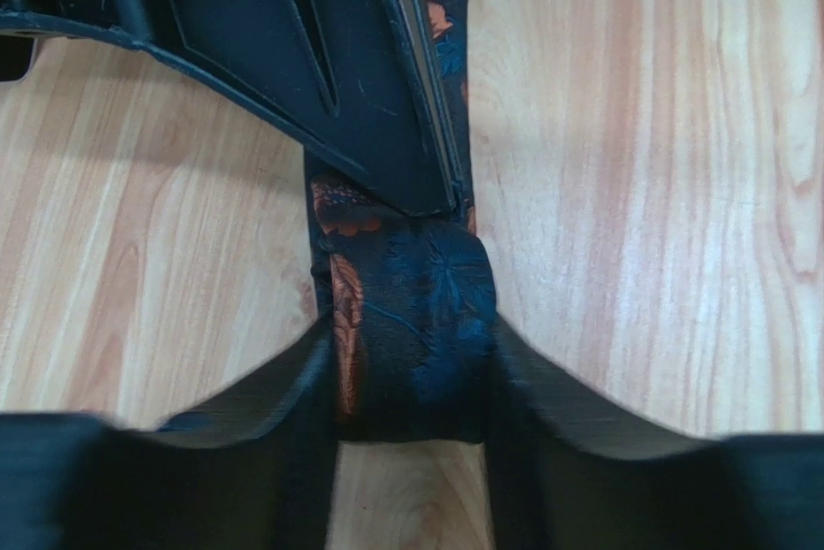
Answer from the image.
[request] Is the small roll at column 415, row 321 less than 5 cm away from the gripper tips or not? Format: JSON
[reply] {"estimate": true}
